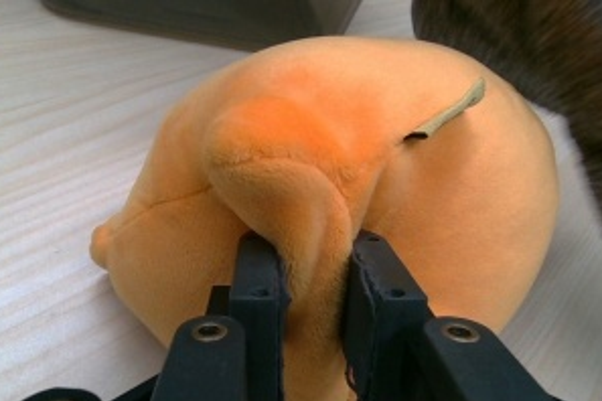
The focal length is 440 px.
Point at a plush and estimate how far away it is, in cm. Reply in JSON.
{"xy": [347, 136], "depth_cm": 9.5}
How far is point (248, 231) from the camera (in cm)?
10.5
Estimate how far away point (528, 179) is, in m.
0.115
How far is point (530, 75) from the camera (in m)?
0.163
